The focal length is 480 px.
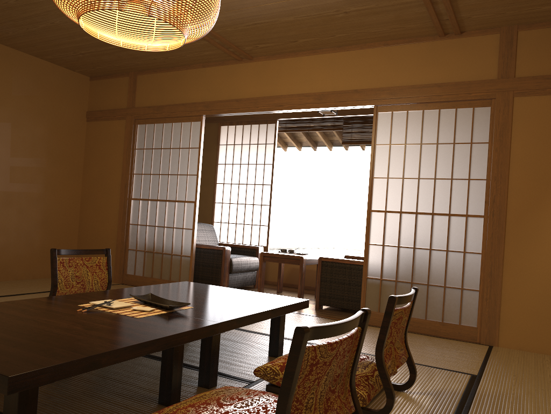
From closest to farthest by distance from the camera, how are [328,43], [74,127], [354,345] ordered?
1. [354,345]
2. [328,43]
3. [74,127]

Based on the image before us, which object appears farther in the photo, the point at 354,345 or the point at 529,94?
the point at 529,94

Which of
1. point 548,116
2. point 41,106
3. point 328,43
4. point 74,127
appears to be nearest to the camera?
point 548,116

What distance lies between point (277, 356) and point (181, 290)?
74 cm

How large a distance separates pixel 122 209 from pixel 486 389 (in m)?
4.35

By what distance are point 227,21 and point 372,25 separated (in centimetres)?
121

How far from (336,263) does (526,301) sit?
1.71m

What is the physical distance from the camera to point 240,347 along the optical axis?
10.3 ft

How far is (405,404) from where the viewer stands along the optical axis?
2305mm

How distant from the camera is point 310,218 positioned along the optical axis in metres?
13.0

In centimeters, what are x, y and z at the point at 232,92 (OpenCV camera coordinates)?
(-45, -129, 497)

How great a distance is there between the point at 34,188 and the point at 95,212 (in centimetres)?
73

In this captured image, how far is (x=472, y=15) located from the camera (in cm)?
362

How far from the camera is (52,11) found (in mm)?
4087

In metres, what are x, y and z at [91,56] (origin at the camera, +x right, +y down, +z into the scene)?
(-2.01, -1.74, 5.19)

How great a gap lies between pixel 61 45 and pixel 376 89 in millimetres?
3238

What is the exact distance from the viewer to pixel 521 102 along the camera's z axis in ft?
12.1

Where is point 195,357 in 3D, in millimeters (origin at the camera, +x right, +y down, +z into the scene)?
(-478, 833, 2834)

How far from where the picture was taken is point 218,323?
2.16m

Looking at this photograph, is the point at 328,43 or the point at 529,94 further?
the point at 328,43

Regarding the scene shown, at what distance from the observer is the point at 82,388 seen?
221 cm

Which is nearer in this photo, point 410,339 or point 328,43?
point 410,339

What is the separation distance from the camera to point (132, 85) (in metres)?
5.65
